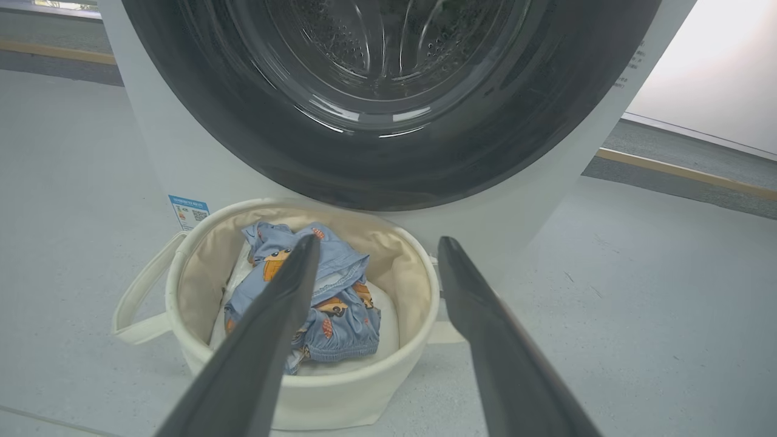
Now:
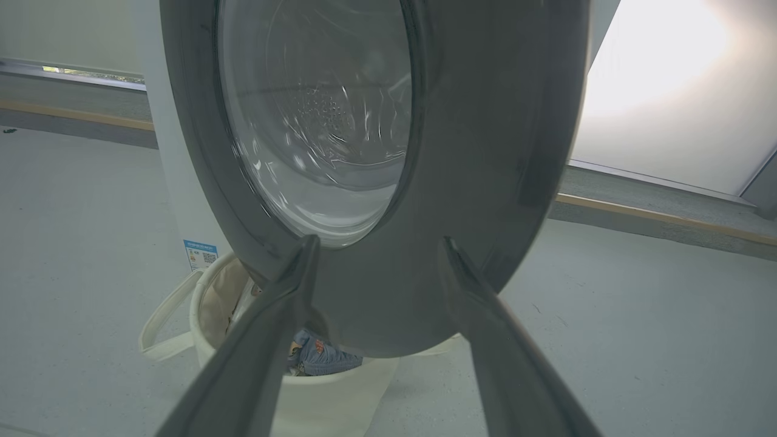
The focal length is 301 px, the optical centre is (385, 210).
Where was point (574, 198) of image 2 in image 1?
[615, 154]
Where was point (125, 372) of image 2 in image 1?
[113, 343]
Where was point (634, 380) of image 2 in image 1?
[673, 359]
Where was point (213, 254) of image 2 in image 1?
[204, 211]
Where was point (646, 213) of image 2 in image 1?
[692, 174]
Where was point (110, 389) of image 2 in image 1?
[97, 362]
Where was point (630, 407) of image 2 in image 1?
[668, 390]
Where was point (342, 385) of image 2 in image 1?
[354, 384]
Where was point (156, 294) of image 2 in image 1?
[147, 253]
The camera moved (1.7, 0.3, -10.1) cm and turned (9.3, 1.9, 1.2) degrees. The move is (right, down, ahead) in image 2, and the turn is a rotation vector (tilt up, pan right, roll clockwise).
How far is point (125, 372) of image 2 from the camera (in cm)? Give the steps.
In image 1: (113, 343)
Lens distortion: too large to triangulate
Depth: about 49.0 cm
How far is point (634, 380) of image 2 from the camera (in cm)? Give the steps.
In image 1: (673, 359)
Lens distortion: too large to triangulate
Depth: about 64.2 cm
